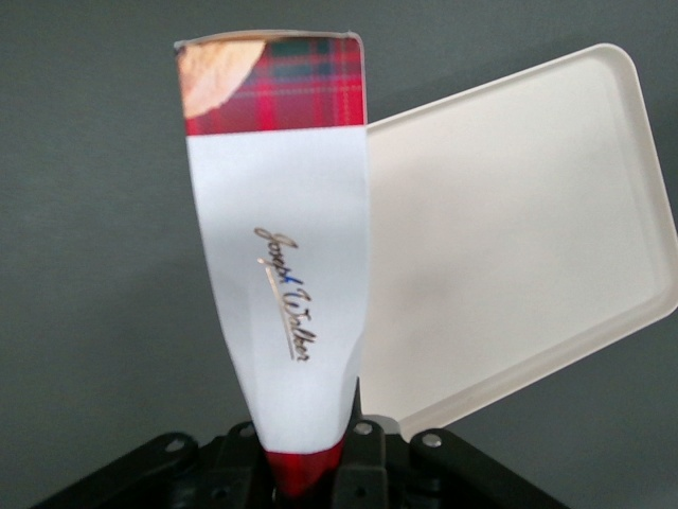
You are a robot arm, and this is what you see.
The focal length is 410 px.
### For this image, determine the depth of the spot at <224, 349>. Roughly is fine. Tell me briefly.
It's 33 cm away.

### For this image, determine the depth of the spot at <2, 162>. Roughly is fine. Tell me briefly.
It's 29 cm away.

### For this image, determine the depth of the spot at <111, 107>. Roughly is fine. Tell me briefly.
It's 29 cm away.

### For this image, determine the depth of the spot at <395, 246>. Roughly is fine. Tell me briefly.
It's 34 cm away.

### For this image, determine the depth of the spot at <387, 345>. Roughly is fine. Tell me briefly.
It's 35 cm away.

